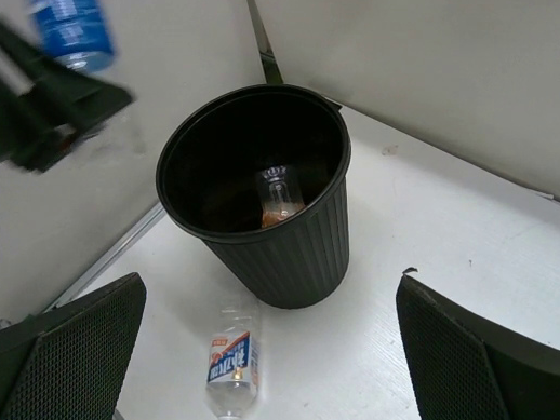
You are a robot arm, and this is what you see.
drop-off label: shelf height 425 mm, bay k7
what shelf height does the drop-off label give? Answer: 425 mm
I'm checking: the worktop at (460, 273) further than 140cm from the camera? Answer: No.
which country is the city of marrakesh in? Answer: marrakesh is in morocco.
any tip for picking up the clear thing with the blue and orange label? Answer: grip it gently around the middle
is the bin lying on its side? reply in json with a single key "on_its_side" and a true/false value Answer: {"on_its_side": false}
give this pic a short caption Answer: clearing bottles into a black bin
